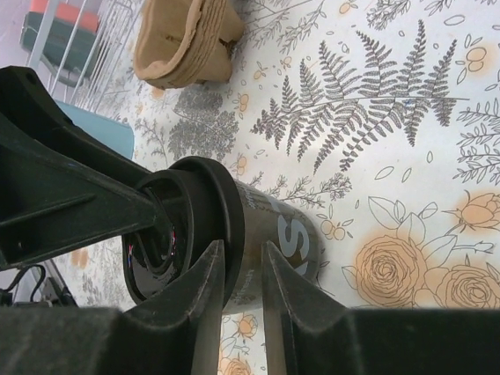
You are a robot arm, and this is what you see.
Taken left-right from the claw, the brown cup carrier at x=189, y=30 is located 5cm left.
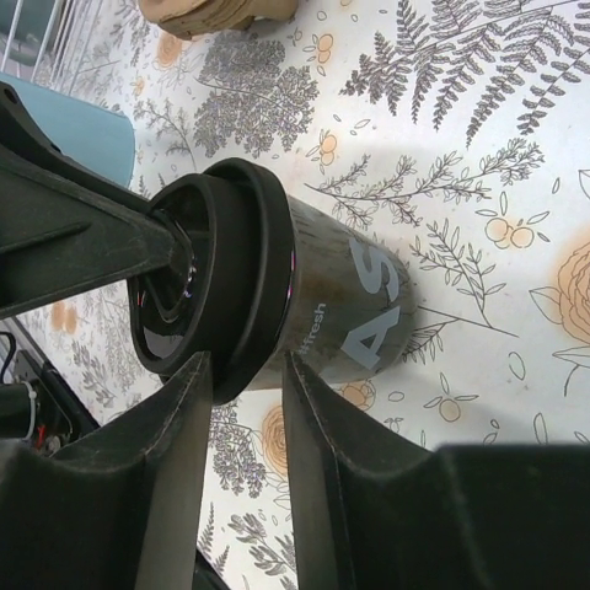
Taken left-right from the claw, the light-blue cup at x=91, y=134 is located 13cm left.
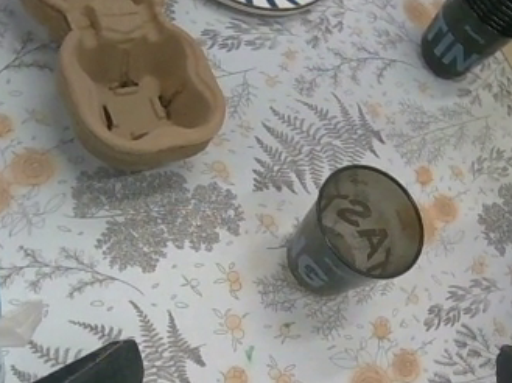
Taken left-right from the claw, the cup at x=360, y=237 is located 3cm right.
